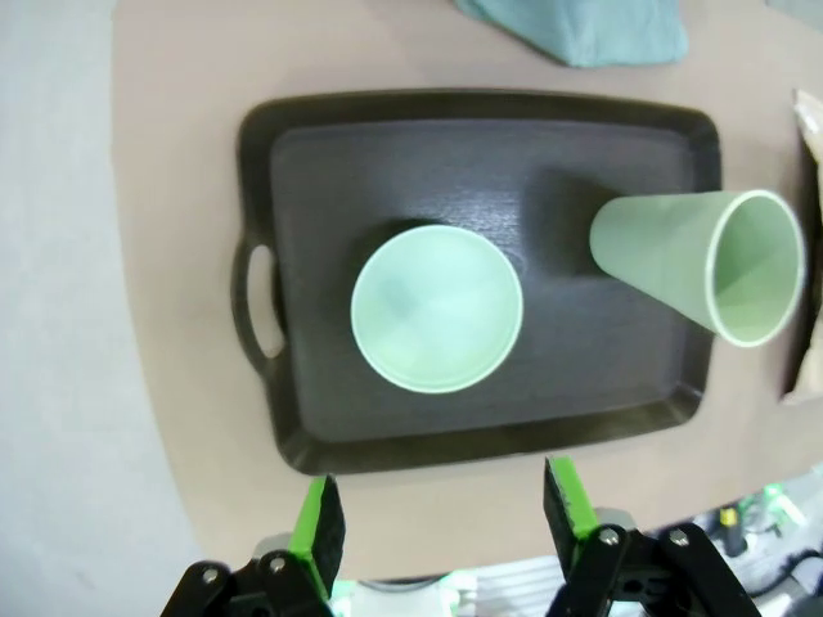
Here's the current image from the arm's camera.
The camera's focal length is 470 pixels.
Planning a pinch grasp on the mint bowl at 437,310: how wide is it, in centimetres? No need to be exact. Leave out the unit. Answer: 13
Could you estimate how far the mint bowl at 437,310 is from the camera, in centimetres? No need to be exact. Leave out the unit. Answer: 35
